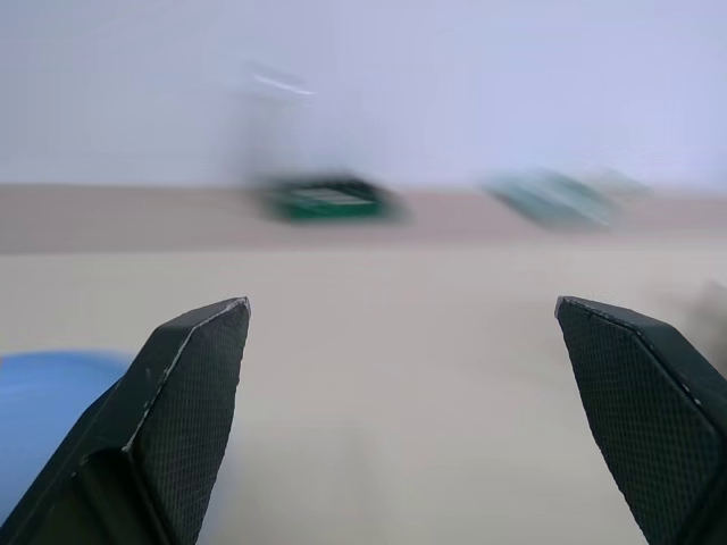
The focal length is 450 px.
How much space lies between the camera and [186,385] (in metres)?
0.069

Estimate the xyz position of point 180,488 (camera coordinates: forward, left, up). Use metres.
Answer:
(0.066, 0.027, -0.032)

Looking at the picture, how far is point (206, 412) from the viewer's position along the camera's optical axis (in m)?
0.075

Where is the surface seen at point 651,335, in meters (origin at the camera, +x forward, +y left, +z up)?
(0.073, -0.047, -0.010)

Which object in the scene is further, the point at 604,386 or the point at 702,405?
the point at 604,386

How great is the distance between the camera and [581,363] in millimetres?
90

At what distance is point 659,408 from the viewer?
0.217ft

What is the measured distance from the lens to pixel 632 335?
0.074 m

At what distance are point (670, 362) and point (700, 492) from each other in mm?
18

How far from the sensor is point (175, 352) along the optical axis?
6.7cm

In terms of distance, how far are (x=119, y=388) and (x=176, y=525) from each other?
2.1cm

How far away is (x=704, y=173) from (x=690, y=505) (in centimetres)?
100.8

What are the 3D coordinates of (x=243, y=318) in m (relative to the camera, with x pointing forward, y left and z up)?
(0.097, 0.026, -0.009)

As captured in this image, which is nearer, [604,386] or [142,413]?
[142,413]

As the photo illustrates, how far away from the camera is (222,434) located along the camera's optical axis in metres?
0.082

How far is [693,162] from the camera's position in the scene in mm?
825

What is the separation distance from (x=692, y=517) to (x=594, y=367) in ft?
0.095

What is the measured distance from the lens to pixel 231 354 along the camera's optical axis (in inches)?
3.50
